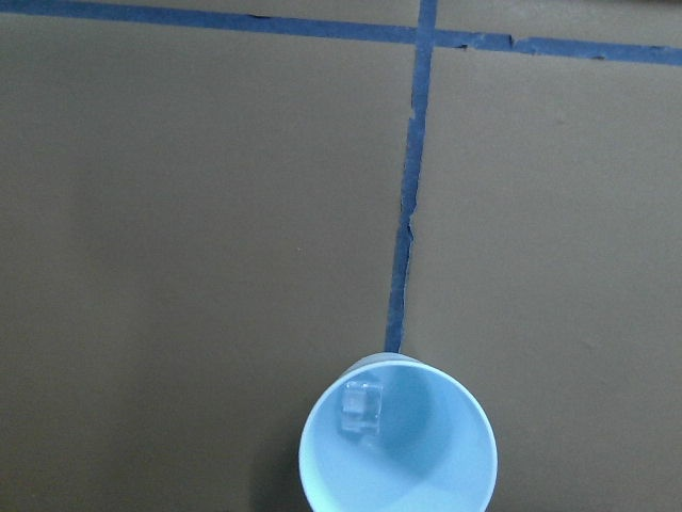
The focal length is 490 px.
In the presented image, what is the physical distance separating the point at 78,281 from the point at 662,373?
0.330 metres

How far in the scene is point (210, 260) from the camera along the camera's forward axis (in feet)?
0.917

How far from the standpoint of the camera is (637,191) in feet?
0.890

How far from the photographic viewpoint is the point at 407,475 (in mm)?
244

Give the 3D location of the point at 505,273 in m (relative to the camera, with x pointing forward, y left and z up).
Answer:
(0.273, -0.090, -0.011)

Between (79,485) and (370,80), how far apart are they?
28.2cm

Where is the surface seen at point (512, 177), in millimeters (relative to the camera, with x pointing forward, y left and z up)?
(274, -94, 43)

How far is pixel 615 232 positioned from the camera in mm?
271

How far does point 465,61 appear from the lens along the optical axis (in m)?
0.277

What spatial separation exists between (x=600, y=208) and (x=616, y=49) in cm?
8.9

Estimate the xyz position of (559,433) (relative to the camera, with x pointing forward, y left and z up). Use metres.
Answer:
(0.269, -0.119, -0.098)

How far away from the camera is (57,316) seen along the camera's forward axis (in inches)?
11.09

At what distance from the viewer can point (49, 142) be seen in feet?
0.933

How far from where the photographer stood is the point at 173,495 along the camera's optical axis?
0.276 meters

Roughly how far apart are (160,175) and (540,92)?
0.720ft

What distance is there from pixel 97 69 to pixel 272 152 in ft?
0.371

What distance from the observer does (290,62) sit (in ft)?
0.920

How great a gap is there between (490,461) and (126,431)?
201 millimetres
